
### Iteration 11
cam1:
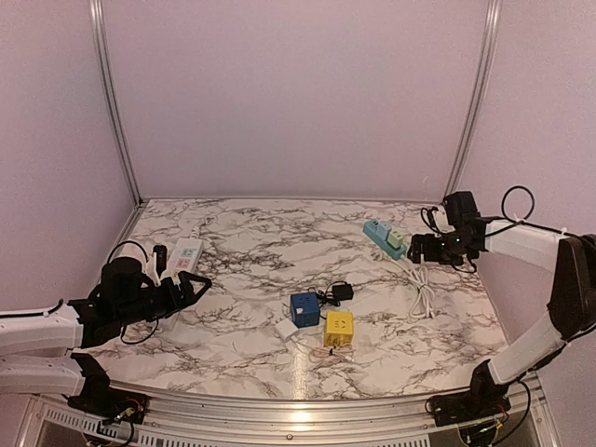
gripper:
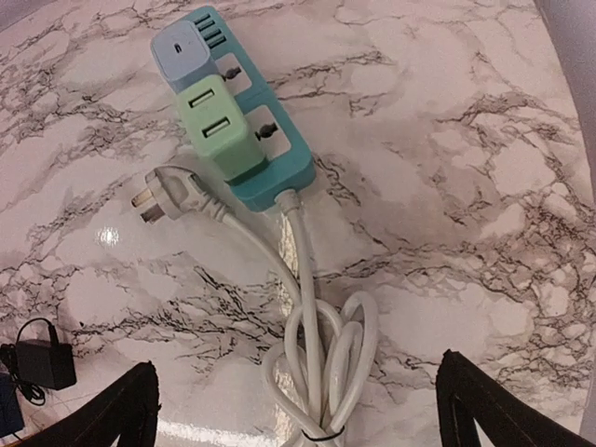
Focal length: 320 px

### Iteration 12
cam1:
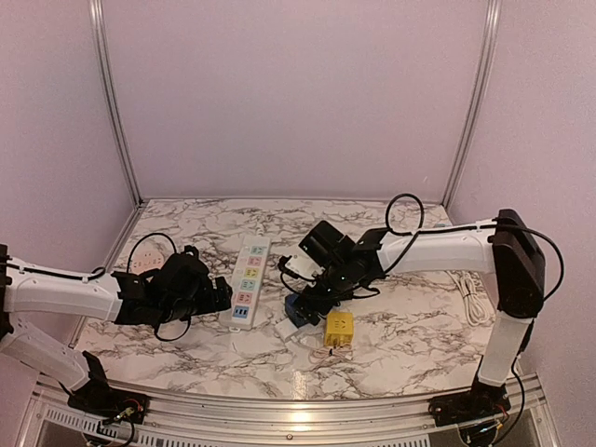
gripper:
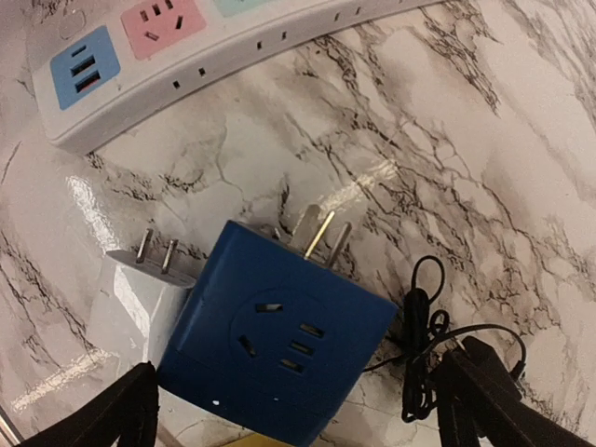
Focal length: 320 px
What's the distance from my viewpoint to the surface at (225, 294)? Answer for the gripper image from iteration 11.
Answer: 0.196 metres
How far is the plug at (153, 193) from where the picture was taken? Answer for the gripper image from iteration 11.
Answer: 0.181 metres
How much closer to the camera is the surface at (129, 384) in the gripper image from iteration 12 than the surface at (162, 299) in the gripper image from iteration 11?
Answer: 0.122 metres
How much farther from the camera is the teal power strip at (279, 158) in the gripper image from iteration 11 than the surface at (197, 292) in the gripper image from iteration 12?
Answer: 0.084 metres
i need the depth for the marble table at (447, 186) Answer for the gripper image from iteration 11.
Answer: 0.190 metres
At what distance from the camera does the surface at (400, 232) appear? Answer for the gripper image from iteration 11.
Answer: 0.189 metres
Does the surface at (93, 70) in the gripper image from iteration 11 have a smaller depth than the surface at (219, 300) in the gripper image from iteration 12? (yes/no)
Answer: No
